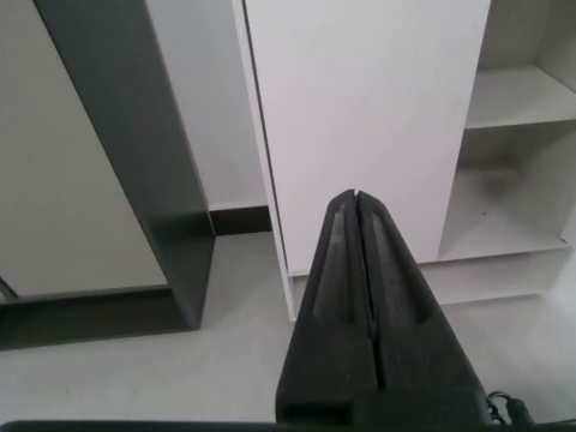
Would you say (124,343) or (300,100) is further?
(124,343)

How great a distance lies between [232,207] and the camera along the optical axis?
0.699 meters

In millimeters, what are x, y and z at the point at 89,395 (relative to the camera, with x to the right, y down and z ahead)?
(-260, 237, 534)

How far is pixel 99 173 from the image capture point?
1.346 ft

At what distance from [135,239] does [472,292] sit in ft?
1.526

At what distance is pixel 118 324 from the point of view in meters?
0.575

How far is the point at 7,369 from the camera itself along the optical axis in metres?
0.576

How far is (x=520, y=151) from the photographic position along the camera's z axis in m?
0.591

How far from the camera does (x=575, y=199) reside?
455mm

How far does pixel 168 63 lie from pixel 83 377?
0.444 meters

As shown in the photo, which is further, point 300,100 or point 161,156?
point 161,156

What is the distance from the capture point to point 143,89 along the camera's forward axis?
483 millimetres

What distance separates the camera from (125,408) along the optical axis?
1.688 ft

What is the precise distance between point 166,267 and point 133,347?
16.4 cm

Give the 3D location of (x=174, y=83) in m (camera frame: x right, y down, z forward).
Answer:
(-0.158, -0.187, 0.571)

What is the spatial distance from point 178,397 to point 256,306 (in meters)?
0.160

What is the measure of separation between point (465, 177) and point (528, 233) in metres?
0.139

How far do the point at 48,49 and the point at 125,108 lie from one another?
0.329ft

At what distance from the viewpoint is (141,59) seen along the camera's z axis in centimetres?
48.8

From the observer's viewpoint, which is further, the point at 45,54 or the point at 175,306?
the point at 175,306

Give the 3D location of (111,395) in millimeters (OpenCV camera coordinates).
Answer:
(-231, 236, 530)
